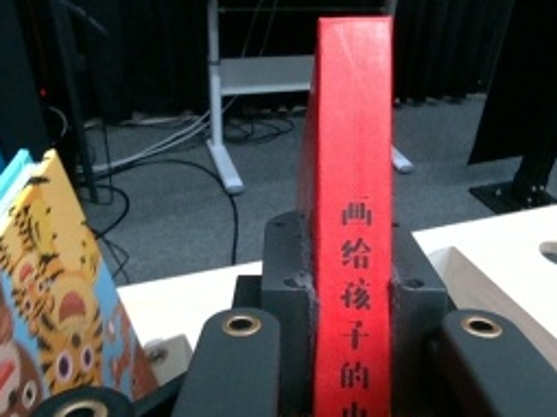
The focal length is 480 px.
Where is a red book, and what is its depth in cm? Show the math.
Pixel: (346, 199)
Edges: (313, 248), (389, 248)
Size in pixels = 389 - 313 = 76 px
Actual size ≈ 1.3 cm
Depth = focal length · actual size / size in pixels = 480 · 1.3 / 76 = 8.2 cm
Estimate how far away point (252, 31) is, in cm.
208.9
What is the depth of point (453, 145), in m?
2.304
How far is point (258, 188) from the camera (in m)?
1.885
